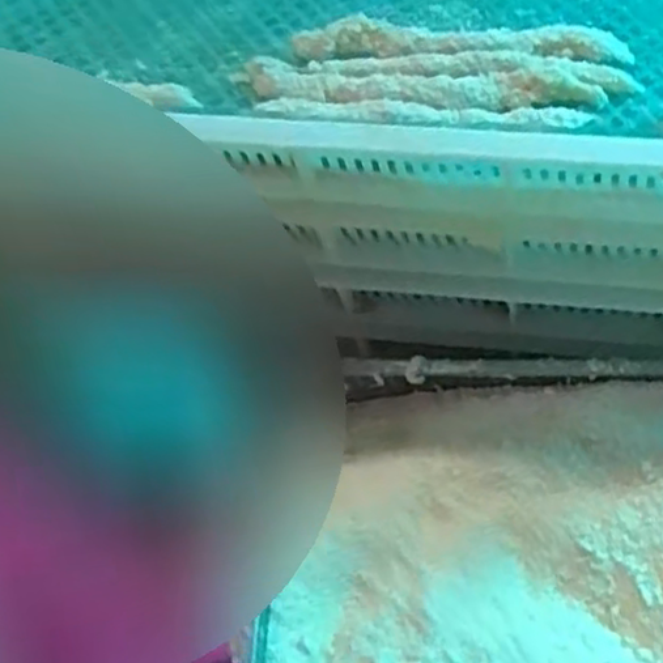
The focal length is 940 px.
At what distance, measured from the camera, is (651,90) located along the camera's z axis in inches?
18.27

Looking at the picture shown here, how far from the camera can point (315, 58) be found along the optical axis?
50.2 centimetres

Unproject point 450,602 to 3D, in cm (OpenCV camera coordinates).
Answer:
(6.2, 14.0, 48.0)

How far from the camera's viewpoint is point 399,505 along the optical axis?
1.651ft

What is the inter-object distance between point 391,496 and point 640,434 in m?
0.140

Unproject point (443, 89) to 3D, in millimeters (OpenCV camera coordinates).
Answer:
(58, -122, 471)

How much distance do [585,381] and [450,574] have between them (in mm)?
129

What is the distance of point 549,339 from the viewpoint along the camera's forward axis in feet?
1.772

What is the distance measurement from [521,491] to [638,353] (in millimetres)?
103

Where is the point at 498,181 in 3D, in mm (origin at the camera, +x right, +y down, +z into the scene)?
(81, -72, 445)

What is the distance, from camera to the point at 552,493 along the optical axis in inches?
19.81

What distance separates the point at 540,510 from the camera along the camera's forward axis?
1.645 feet

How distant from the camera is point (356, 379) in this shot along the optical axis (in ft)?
1.762

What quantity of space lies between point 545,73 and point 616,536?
243 millimetres

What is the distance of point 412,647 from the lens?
0.468 m

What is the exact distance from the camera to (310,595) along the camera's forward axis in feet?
1.602

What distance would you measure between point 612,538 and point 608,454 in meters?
0.048
